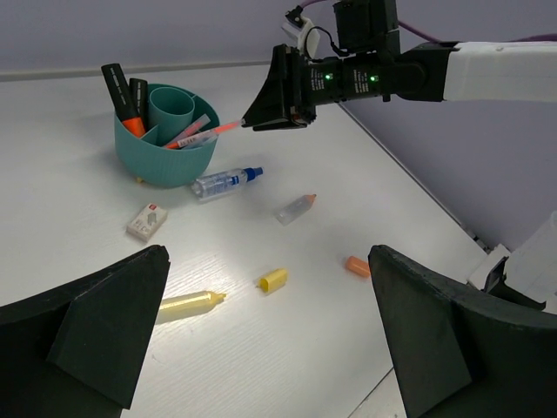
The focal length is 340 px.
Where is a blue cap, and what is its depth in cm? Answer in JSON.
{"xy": [252, 173], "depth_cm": 58.6}
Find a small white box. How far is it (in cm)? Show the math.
Pixel: (150, 219)
Endpoints: (134, 236), (160, 207)
Span in pixels = √((160 - 134)² + (236 - 207)²) = 39 px
Real span ≈ 5.3 cm
Depth = focal length × real span / span in pixels = 340 × 5.3 / 39 = 46.2 cm
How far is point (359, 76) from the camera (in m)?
0.43
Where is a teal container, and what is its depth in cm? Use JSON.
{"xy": [163, 167], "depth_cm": 46.8}
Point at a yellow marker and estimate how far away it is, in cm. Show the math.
Pixel: (271, 282)
Endpoints: (260, 287), (287, 274)
Span in pixels = √((287 - 260)² + (287 - 274)²) = 30 px
Real span ≈ 4.4 cm
Depth = focal length × real span / span in pixels = 340 × 4.4 / 30 = 49.9 cm
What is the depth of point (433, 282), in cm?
9.7
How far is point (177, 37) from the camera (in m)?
0.72
